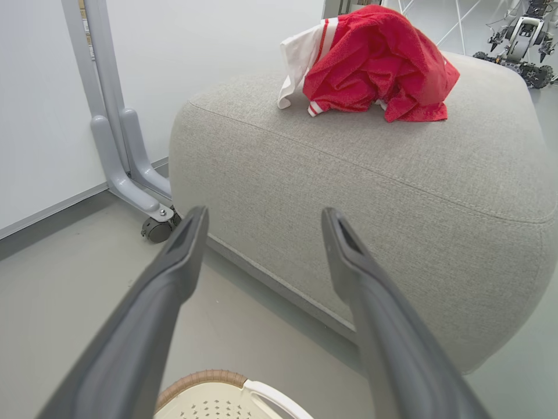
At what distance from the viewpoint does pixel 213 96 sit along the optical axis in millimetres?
435

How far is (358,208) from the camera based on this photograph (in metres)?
0.32

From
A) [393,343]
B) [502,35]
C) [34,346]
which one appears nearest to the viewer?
[393,343]

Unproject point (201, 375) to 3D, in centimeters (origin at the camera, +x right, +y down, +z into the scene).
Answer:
(-7.9, 17.0, 28.9)

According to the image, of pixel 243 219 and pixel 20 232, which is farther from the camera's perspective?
pixel 20 232

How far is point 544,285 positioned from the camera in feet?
0.96

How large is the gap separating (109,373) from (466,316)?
351mm

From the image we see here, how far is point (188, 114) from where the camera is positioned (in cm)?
43.7

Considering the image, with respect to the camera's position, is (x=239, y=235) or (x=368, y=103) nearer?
(x=368, y=103)

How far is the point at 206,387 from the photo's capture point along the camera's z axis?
294 mm

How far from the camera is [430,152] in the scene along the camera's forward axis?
32.4 centimetres

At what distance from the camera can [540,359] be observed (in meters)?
0.52

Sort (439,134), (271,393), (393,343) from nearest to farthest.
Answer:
(393,343) < (271,393) < (439,134)

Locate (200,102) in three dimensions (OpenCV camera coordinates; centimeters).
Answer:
(-12.3, -17.0, 43.6)

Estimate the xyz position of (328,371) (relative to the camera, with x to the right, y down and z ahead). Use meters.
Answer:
(0.079, 0.257, 0.463)

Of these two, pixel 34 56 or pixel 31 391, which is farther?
pixel 34 56

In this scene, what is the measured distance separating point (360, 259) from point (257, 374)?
0.44 m

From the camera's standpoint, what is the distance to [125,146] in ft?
2.11

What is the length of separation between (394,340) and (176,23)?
0.78m

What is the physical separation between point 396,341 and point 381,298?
1.0 centimetres

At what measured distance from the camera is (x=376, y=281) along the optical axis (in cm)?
7.5

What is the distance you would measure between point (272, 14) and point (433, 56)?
31.11 inches

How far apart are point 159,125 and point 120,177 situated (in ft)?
0.56
